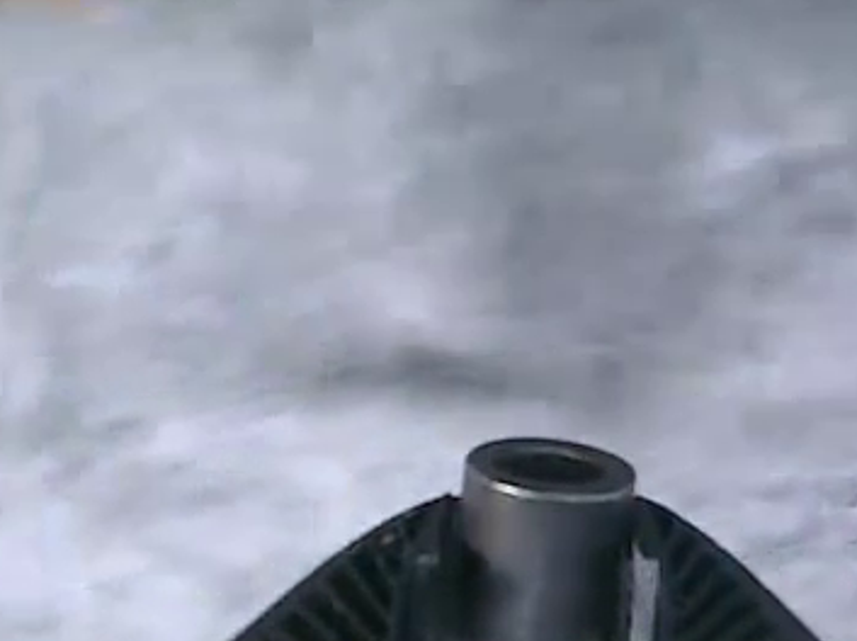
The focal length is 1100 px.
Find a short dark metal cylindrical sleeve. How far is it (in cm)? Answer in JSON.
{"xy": [545, 503], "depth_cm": 10.7}
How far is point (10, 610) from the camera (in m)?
0.17
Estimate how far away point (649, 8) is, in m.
0.12
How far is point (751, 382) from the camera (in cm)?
14.8
